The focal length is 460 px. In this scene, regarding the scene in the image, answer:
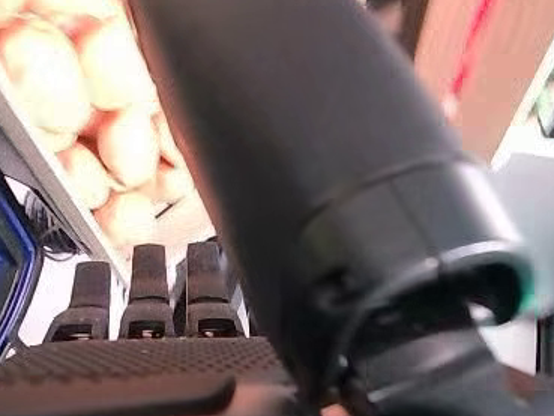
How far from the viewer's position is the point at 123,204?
1.358 ft

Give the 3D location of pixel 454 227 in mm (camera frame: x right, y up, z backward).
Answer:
(19, -2, -53)

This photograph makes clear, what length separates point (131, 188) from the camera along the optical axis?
16.31 inches

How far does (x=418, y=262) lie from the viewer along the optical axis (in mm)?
51

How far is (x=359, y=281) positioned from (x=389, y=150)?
0.015m

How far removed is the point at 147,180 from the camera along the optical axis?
416mm

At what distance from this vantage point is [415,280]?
0.169 ft

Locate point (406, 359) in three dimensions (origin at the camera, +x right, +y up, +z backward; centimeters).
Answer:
(1.5, -1.8, -5.9)

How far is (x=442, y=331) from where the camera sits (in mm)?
60

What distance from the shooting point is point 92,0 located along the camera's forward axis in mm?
279

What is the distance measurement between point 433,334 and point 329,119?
0.029 m

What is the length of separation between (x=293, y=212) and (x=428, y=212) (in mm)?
14

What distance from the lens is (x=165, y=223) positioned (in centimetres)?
50.8

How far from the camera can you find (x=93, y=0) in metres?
0.280

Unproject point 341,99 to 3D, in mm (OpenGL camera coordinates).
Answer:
(8, 13, -58)
